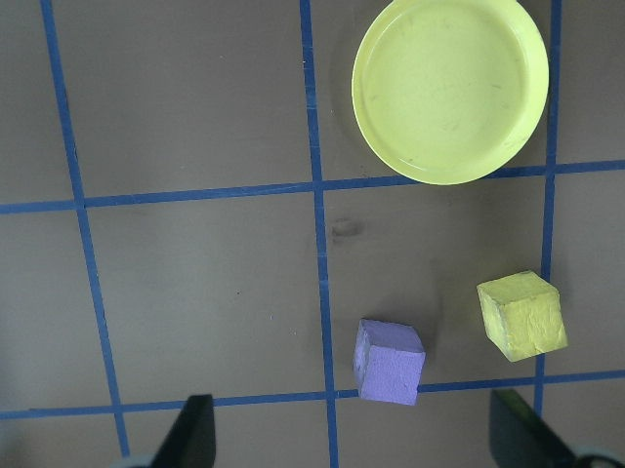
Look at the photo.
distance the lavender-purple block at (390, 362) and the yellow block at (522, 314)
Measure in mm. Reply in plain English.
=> Between the lavender-purple block at (390, 362) and the yellow block at (522, 314), the distance is 133mm.
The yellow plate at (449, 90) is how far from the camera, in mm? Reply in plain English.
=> Measured from the camera, the yellow plate at (449, 90) is 433mm away.
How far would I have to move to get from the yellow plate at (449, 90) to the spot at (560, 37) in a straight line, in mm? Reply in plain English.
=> A string stretched from the yellow plate at (449, 90) to the spot at (560, 37) would measure 115mm.
